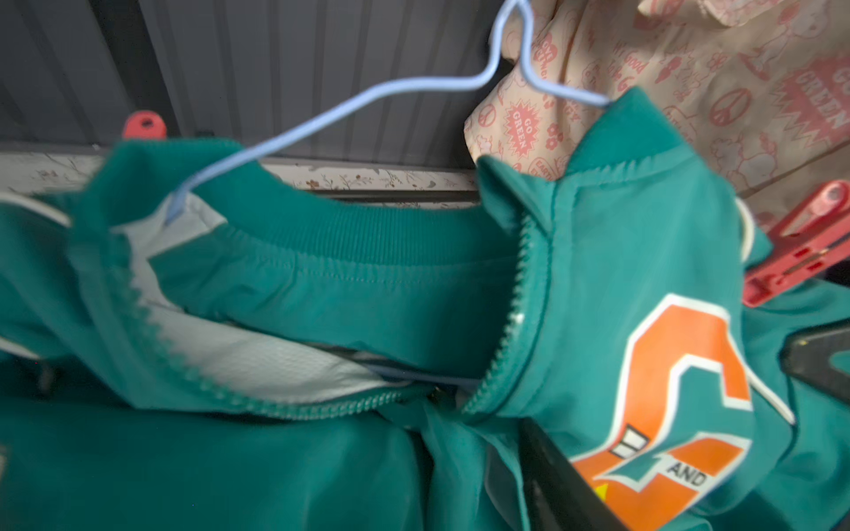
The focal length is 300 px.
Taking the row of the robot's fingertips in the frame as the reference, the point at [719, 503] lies below it.
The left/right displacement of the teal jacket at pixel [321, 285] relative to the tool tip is 0.04 m to the left.
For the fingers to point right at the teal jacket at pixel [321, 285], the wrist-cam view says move up.
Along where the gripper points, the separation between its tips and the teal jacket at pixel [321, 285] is 0.04 m.
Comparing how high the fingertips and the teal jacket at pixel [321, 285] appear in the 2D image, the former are lower.
